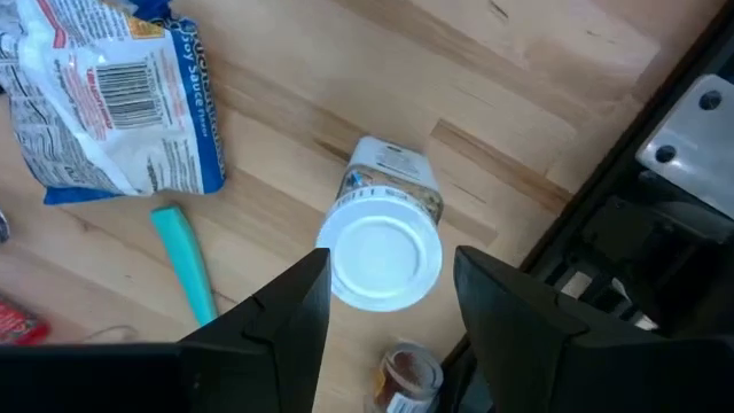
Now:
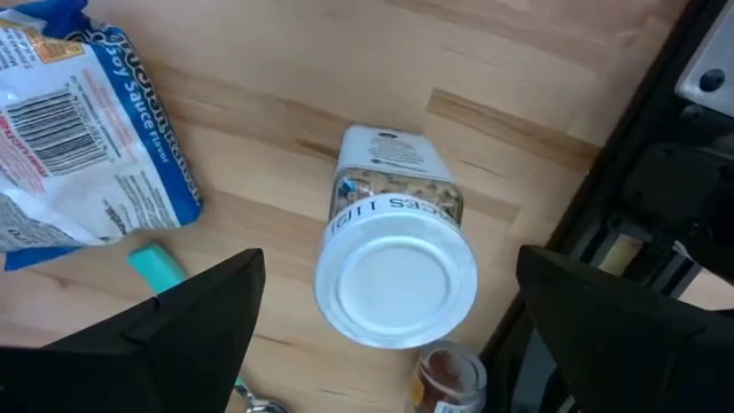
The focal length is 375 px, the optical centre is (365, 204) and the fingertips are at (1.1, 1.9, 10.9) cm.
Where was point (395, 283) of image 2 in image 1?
[378, 254]
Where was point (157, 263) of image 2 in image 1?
[174, 223]
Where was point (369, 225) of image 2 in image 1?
[367, 204]
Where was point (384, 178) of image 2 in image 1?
[385, 177]
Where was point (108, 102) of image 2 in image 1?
[173, 78]
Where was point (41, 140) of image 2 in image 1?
[115, 98]
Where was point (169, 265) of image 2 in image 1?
[183, 227]
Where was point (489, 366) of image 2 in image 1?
[446, 371]
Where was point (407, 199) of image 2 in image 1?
[399, 192]
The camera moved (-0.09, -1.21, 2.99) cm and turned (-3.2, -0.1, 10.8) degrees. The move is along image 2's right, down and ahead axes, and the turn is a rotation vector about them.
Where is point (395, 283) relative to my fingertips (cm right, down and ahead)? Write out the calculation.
Same point in image 1: (378, 254)
Lens distortion: small
With the camera's turn undone = (378, 254) rotated by (3.2, 0.1, -10.8) degrees = (386, 230)
Shift in y = 230 - 283 = -53 px
Pixels from centre = 230 - 204 = 26 px
Depth = (focal length × move down - pixels from centre × move ahead) / shift = (375 × (-1.21) - 26 × 2.99) / (-53) = (-453.75 - 77.74) / (-53) = -531.49 / (-53) = 10.0 cm
Right of the camera = (x - centre x) × depth / focal length = (395 - 365) × 10.0 / 375 = 0.8 cm
Down from the camera = (y - centre y) × depth / focal length = (283 - 204) × 10.0 / 375 = 2.1 cm
From the fingertips = (right, down, depth) - fingertips = (0.8, 2.1, 10.0) - (1.1, 1.9, 10.9) = (-0.3, 0.2, -0.9) cm
If I closed now, would that point be between the fingertips? yes
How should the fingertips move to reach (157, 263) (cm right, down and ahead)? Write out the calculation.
Same point in image 1: (174, 223)
Lens distortion: small
With the camera's turn undone = (174, 223) rotated by (3.2, 0.1, -10.8) degrees = (181, 237)
Shift in y = 237 - 263 = -26 px
Pixels from centre = 237 - 204 = 33 px
Depth = (focal length × move down - pixels from centre × move ahead) / shift = (375 × (-1.21) - 33 × 2.99) / (-26) = (-453.75 - 98.67) / (-26) = -552.42 / (-26) = 21.2 cm
Right of the camera = (x - centre x) × depth / focal length = (157 - 365) × 21.2 / 375 = -11.8 cm
Down from the camera = (y - centre y) × depth / focal length = (263 - 204) × 21.2 / 375 = 3.3 cm
From the fingertips = (right, down, depth) - fingertips = (-11.8, 3.3, 21.2) - (1.1, 1.9, 10.9) = (-12.9, 1.4, 10.3) cm
If I closed now, would that point be between the fingertips? no
